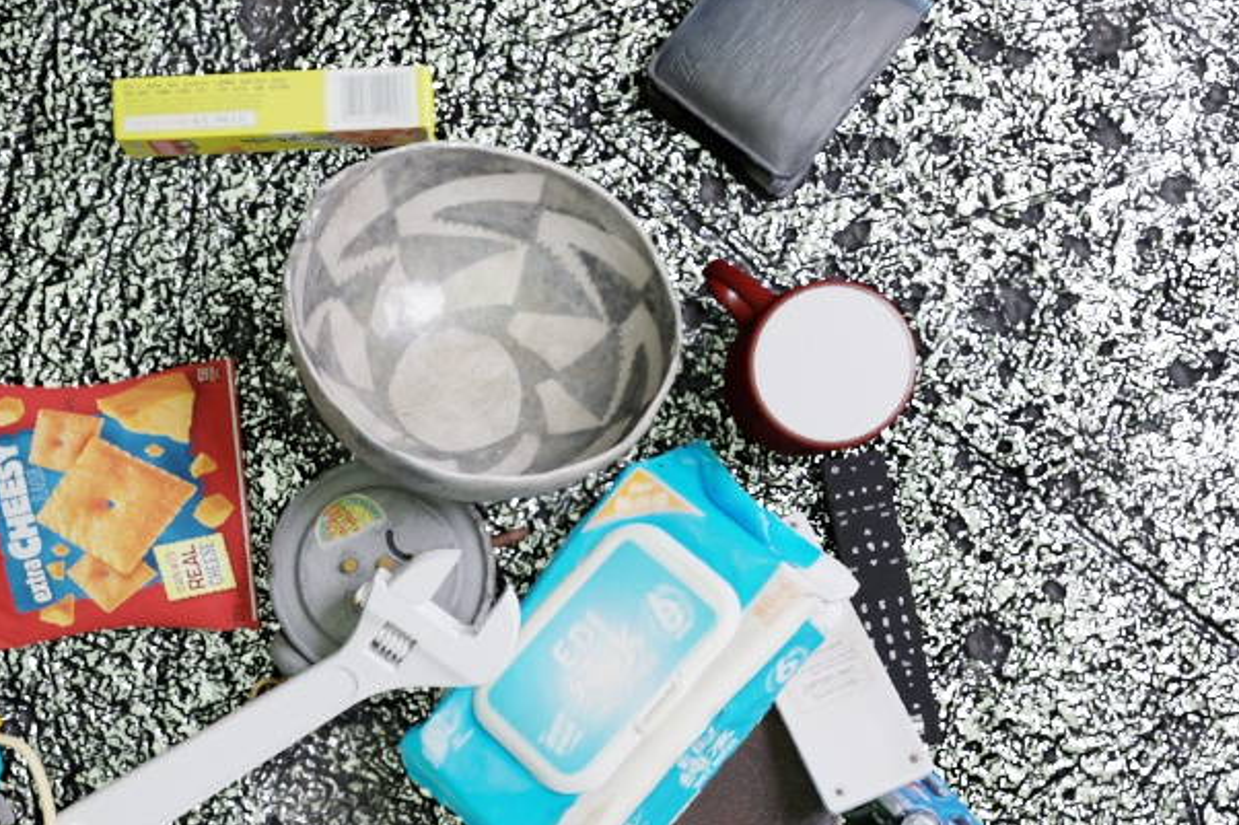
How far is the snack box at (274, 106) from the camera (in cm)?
88.2
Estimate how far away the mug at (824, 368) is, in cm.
84.8
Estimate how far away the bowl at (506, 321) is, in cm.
85.2
